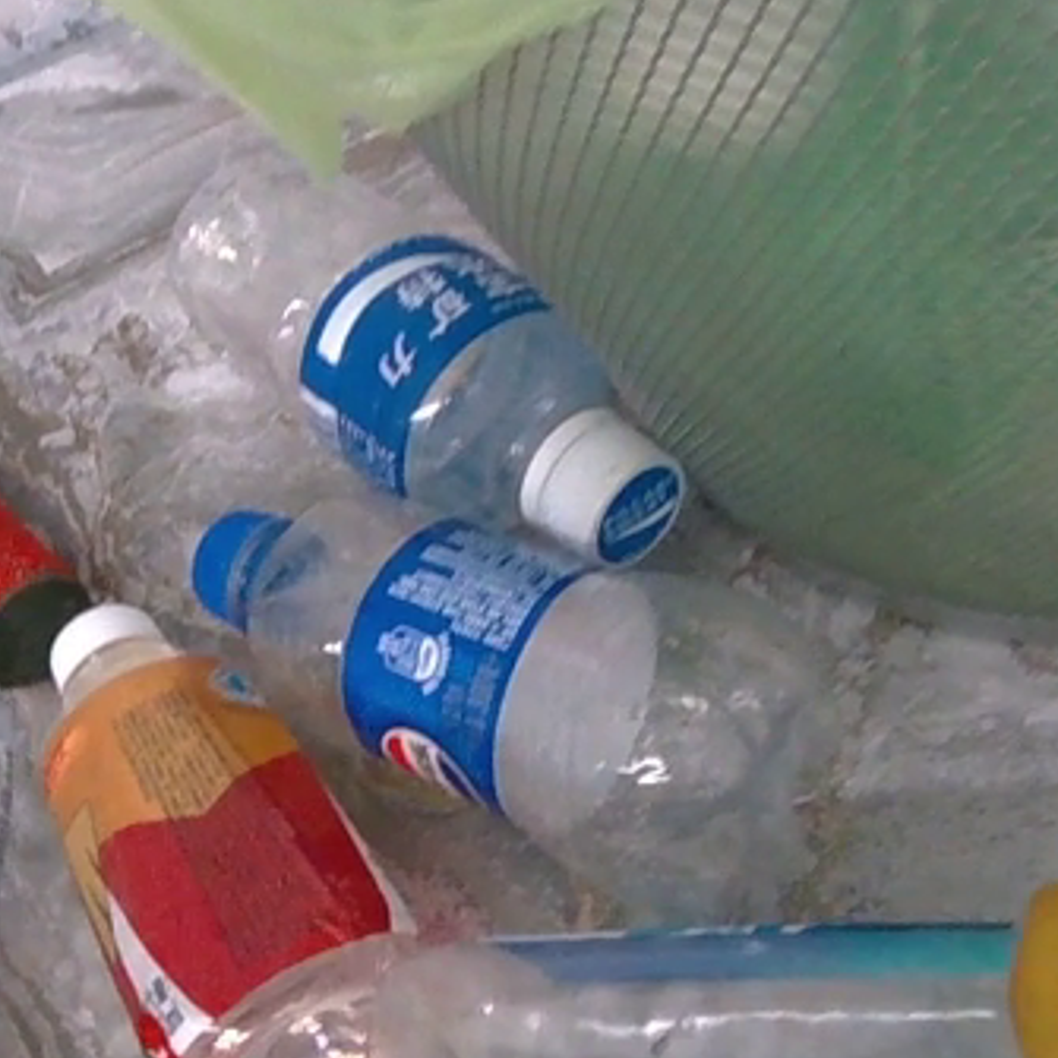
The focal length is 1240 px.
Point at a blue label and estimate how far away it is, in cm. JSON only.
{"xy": [431, 295], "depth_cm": 28.2}
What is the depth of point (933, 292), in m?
0.139
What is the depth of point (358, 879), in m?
0.243
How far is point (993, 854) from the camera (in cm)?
23.3
